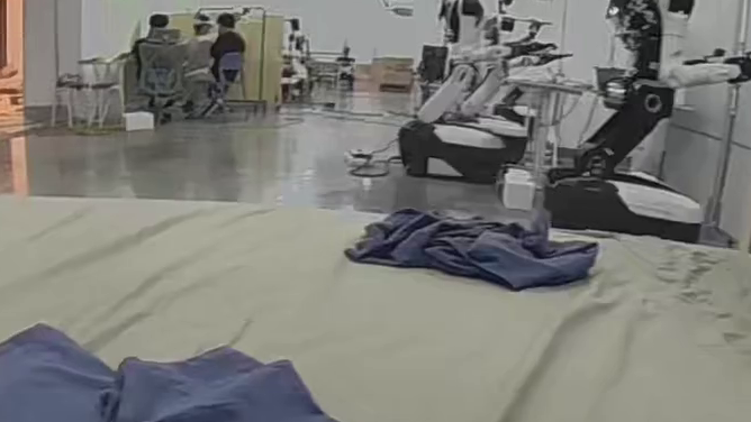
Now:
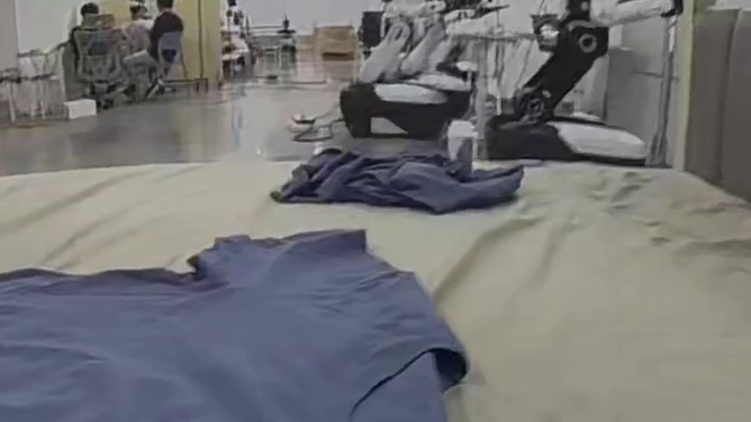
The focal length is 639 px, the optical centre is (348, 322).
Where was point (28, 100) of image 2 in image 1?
[87, 107]
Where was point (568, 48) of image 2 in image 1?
[633, 107]
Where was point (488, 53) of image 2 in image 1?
[548, 101]
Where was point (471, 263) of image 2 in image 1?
[552, 353]
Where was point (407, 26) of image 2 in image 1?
[471, 69]
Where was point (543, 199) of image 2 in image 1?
[616, 278]
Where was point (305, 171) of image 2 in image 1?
[380, 229]
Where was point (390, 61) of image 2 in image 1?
[451, 102]
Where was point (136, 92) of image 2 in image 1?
[194, 109]
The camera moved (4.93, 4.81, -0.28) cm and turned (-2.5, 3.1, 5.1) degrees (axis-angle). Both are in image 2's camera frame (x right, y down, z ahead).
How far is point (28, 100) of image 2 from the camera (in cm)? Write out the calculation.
Same point in image 1: (87, 107)
Lens distortion: too large to triangulate
Depth: about 619.3 cm
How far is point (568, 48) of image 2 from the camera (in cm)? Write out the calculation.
Same point in image 1: (633, 107)
Lens distortion: too large to triangulate
Depth: about 253.8 cm
